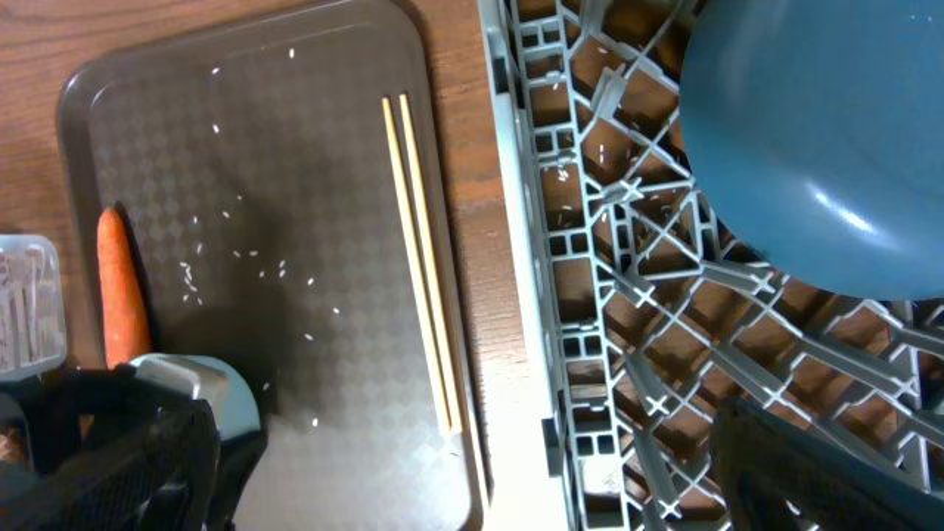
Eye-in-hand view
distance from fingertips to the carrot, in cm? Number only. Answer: 37.9
